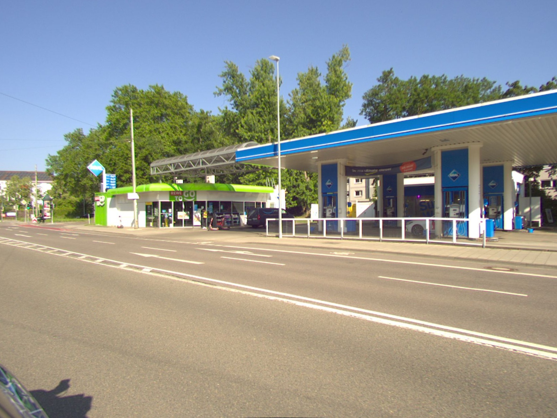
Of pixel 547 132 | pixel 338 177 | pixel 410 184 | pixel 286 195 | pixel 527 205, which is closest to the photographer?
pixel 547 132

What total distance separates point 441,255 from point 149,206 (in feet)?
90.6

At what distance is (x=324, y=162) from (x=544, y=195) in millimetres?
23408

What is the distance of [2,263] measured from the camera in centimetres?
1061

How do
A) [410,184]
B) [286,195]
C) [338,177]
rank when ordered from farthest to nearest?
[286,195] > [410,184] > [338,177]

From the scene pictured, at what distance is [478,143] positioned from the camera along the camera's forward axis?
16.8 m

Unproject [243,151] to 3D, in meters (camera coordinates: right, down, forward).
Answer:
(-2.27, -3.66, 22.70)

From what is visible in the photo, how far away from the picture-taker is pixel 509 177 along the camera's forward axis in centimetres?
2341

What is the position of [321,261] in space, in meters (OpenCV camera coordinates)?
(1.34, 1.58, 10.82)

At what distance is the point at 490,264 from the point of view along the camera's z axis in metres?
10.2

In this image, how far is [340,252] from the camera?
13.5 meters

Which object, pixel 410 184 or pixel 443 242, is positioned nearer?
pixel 443 242

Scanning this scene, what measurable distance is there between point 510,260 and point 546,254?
1672mm

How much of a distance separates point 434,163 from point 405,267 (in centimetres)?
1063

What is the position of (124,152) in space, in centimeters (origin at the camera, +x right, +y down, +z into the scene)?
(-2211, -785, 5017)

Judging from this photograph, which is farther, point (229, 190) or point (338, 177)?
point (229, 190)

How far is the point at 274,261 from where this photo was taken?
1071 centimetres

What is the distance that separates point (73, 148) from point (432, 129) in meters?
78.5

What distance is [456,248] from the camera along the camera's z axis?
1289cm

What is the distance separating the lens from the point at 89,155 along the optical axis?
6732 centimetres

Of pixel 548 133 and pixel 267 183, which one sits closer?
pixel 548 133

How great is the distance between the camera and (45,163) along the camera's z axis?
70.1 meters

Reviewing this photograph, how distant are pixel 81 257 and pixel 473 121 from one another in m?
15.2
